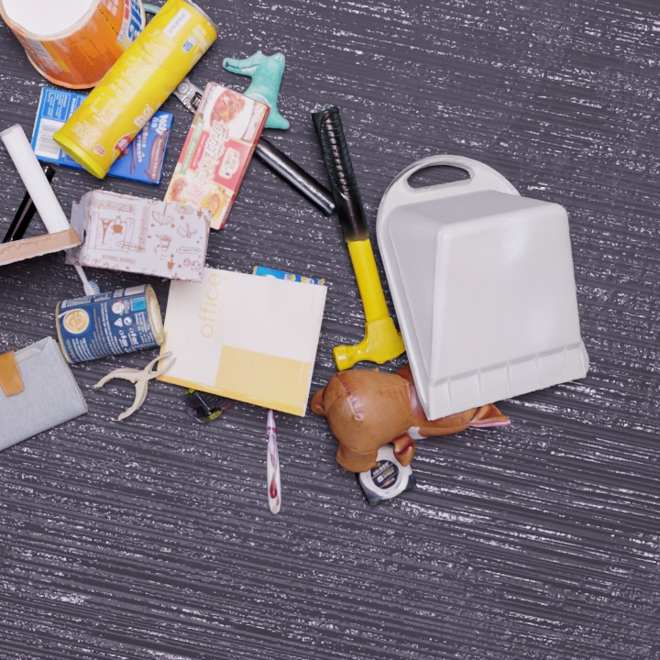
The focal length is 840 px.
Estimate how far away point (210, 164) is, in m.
0.961
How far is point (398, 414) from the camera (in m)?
0.896
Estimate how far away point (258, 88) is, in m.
0.972
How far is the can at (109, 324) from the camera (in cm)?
98.0
